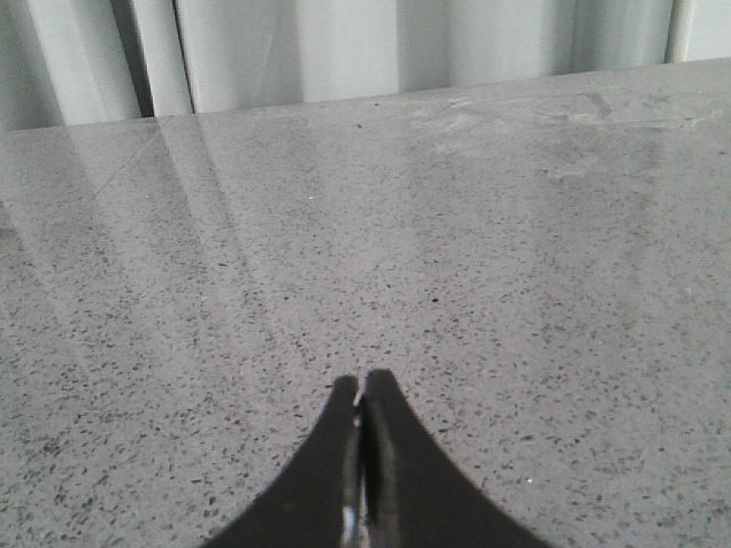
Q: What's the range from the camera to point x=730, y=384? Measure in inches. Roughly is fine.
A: 8 in
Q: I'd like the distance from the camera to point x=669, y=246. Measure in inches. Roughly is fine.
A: 12 in
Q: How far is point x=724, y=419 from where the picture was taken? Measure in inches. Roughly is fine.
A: 8 in
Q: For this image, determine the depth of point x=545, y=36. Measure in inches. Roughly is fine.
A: 24 in
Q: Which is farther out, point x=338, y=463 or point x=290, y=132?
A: point x=290, y=132
